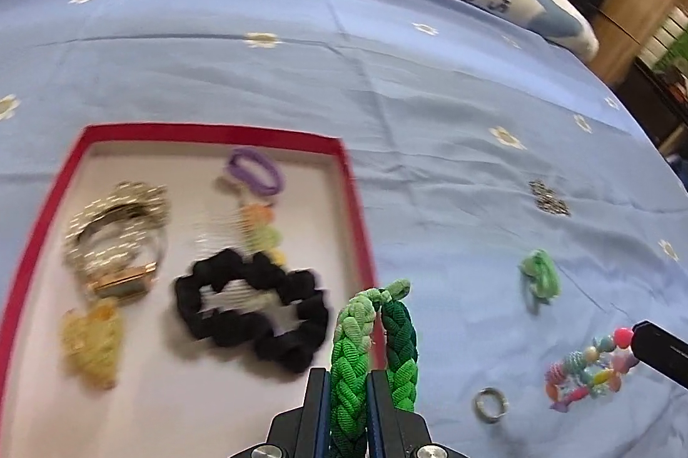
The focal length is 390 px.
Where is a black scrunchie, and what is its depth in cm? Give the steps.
Position in the image: (293, 350)
Endpoints: (237, 345), (268, 258)
Size in the image = sqrt((268 - 237)^2 + (345 - 258)^2) = 92 px
Actual size ≈ 5.0 cm
Distance = focal length * actual size / size in the image = 390 * 5.0 / 92 = 21.2 cm
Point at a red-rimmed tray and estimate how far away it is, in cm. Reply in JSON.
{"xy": [59, 448], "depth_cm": 14.3}
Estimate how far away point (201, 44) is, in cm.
36.3
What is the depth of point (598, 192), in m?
0.454
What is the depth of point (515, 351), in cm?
26.3
